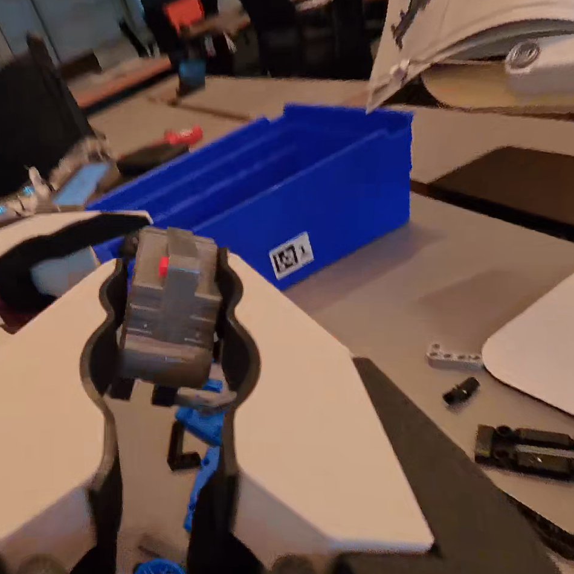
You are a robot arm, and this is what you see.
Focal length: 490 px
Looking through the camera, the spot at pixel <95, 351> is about 90 mm away.
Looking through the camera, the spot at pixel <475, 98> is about 282 mm away.
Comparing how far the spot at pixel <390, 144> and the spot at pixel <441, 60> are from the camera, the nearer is the spot at pixel <441, 60>.
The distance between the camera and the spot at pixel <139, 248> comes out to 124 mm.
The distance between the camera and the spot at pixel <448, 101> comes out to 292 mm.
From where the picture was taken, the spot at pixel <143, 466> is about 326 mm away.
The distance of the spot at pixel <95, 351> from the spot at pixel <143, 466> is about 270 mm.
